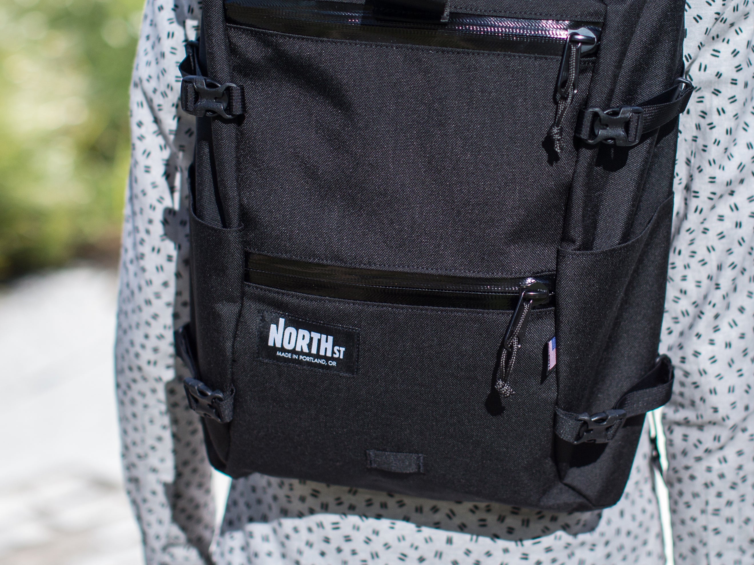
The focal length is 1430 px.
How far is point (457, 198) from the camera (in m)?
0.98
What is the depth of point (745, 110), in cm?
106.1
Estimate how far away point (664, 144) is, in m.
1.03
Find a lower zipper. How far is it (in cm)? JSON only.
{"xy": [416, 295], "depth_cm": 100.5}
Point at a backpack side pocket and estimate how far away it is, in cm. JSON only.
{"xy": [609, 347], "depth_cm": 105.0}
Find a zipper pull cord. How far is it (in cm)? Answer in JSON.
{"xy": [565, 92], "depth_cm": 96.4}
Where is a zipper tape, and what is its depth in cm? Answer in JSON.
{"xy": [410, 26], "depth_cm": 97.0}
